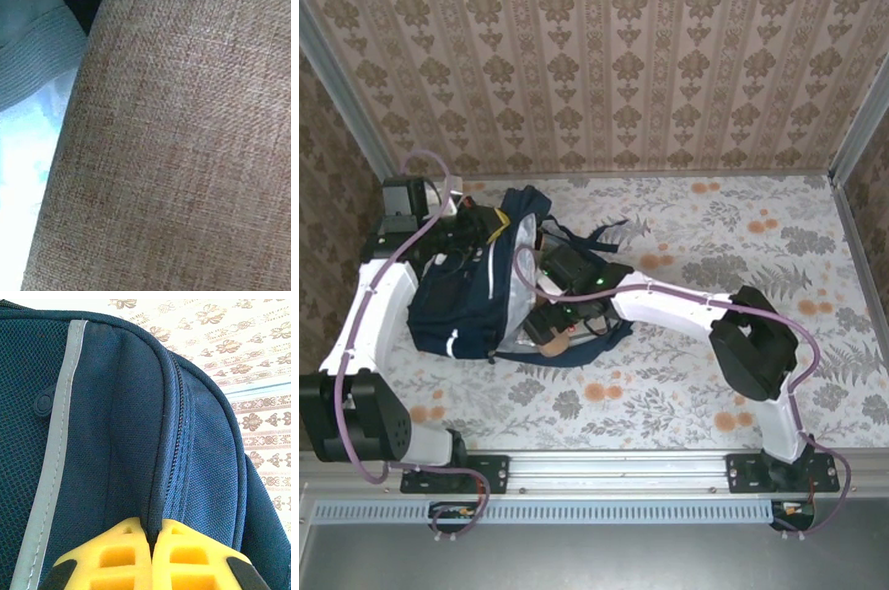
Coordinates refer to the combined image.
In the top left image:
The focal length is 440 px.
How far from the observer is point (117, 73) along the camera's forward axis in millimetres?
94

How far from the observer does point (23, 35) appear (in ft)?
0.580

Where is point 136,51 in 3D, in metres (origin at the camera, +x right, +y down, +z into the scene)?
(-0.002, -0.019, 0.093)

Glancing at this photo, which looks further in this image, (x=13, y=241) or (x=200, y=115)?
(x=13, y=241)

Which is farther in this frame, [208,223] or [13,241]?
[13,241]

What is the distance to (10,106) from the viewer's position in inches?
6.71

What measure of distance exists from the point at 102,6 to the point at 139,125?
3.4 cm

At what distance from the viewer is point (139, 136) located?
3.52 inches

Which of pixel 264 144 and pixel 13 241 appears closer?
pixel 264 144

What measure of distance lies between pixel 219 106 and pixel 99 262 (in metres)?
0.040

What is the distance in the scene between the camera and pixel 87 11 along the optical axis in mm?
130

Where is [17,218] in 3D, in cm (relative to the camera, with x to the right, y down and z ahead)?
(-4.6, 2.7, 16.2)

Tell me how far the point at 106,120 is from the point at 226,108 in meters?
0.025

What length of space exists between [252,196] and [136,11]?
4.7 cm

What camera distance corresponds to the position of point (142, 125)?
0.089 metres

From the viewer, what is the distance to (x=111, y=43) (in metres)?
0.097

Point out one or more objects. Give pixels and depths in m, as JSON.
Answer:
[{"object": "tan woven oval case", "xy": [192, 177], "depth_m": 0.085}]

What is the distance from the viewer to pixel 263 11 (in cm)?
8.7
